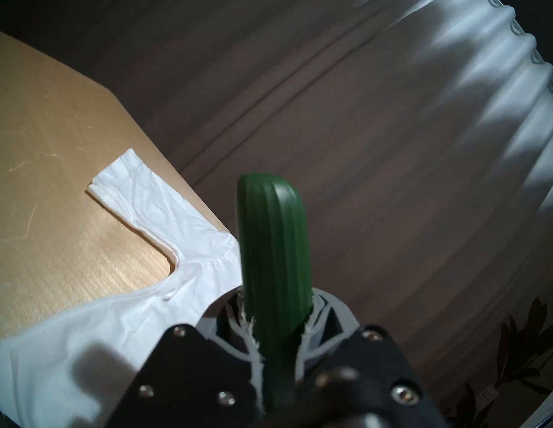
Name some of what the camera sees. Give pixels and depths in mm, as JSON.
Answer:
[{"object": "handle", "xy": [273, 248], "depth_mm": 88}]

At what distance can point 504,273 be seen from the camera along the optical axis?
104.8 cm

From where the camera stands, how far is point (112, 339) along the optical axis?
119mm

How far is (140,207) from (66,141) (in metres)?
0.10

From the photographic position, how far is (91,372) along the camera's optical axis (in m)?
0.09

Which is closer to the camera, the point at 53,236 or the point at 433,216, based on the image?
the point at 53,236

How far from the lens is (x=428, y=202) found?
3.445ft

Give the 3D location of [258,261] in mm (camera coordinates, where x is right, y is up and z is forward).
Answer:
(-7, -18, 88)

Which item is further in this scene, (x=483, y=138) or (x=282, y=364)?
(x=483, y=138)

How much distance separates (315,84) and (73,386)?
3.783 feet

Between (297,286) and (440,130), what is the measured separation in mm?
1296

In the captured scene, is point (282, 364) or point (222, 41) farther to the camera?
point (222, 41)

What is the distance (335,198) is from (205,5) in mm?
1053

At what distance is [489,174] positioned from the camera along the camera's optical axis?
41.19 inches

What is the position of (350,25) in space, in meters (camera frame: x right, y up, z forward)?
(0.334, 0.856, 0.973)

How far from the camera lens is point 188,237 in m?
0.29

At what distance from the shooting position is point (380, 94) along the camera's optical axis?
40.08 inches

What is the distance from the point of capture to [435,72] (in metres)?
1.02
